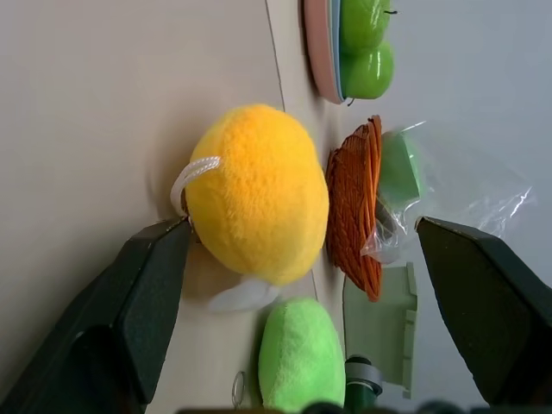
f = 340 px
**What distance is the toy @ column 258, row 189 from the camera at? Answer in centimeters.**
10.5 centimeters.

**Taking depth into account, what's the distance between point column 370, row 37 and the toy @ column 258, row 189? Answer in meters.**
The distance is about 0.261 meters.

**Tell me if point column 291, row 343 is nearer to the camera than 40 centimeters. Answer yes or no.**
yes

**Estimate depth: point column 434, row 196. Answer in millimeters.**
Estimated at 438 millimeters.

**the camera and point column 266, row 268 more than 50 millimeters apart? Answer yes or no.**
yes

